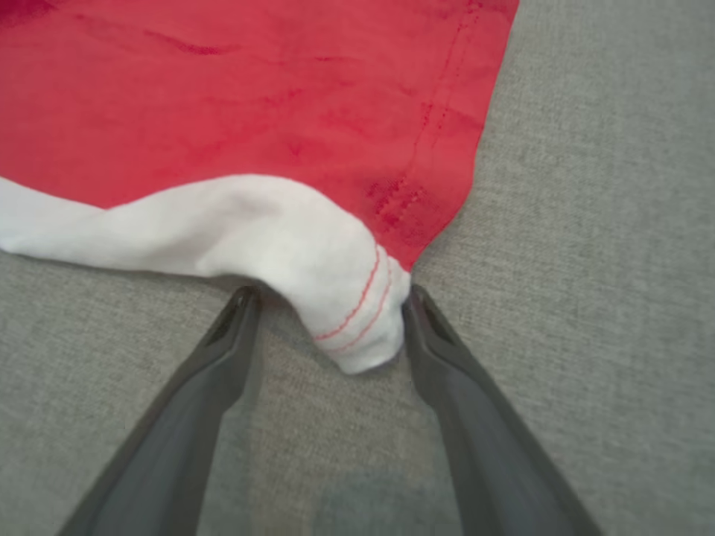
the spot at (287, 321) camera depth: 95 millimetres.
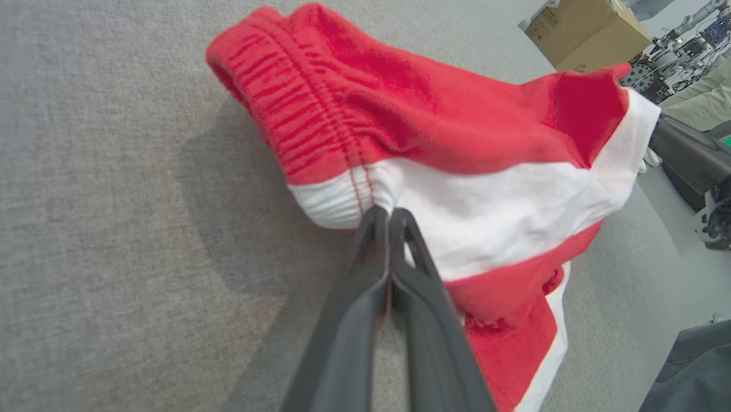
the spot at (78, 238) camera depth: 107 millimetres.
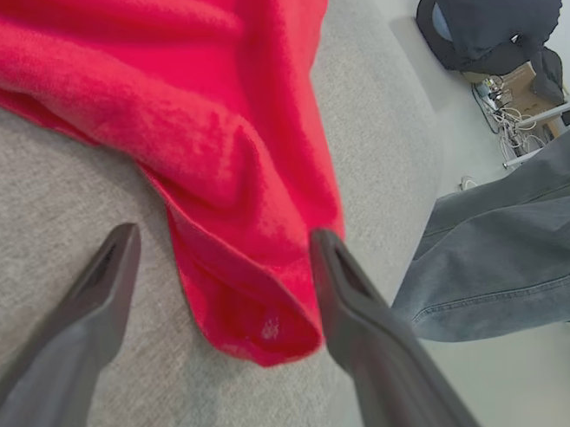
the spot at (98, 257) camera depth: 88 millimetres.
